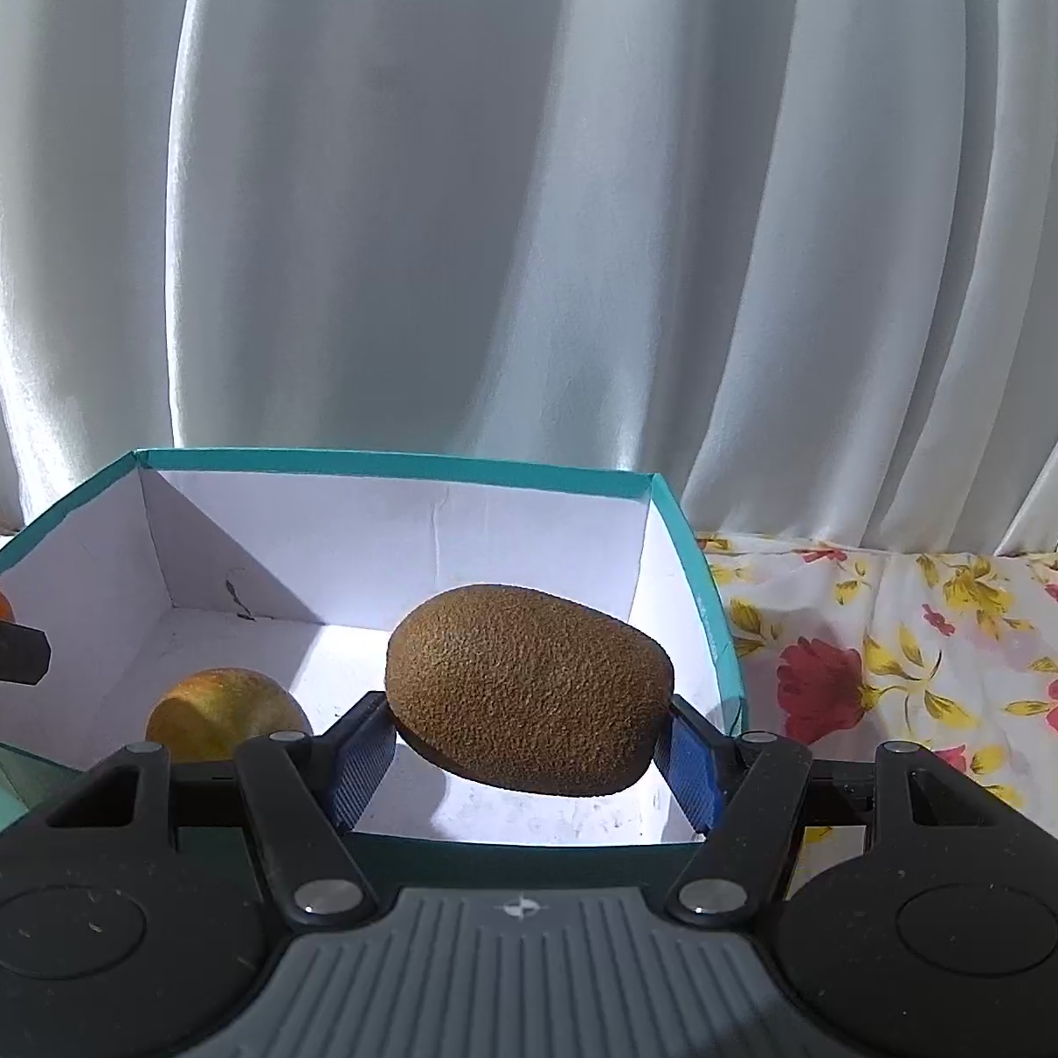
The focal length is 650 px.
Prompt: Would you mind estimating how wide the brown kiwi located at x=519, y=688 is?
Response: Probably around 4.0 centimeters.

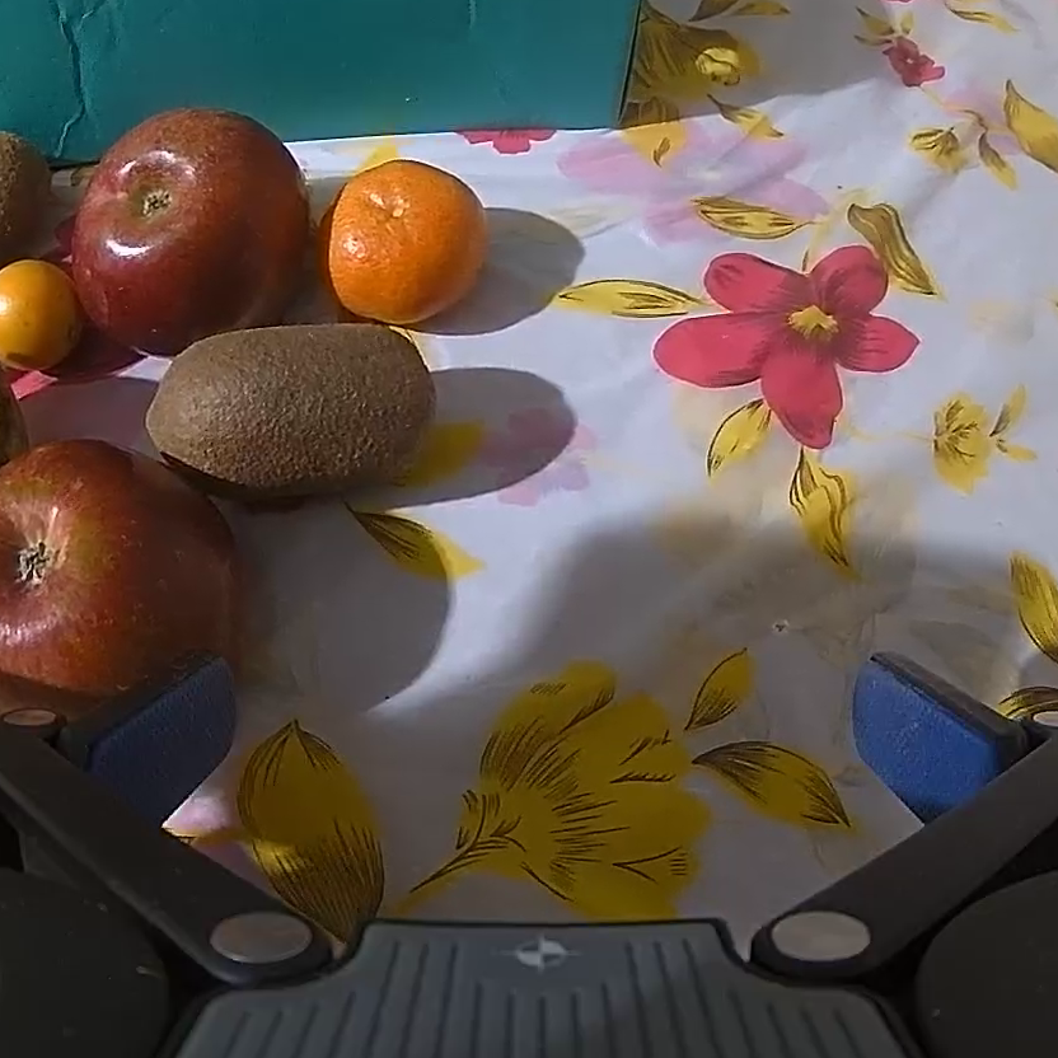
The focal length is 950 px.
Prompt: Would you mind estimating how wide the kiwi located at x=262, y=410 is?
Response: Probably around 3.9 centimeters.

